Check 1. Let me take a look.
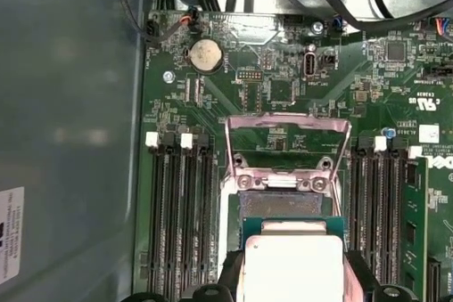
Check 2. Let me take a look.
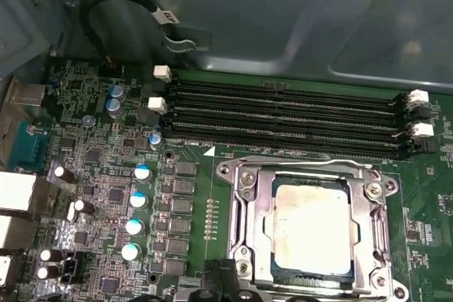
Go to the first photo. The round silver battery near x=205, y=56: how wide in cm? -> Maybe 2.1 centimetres.
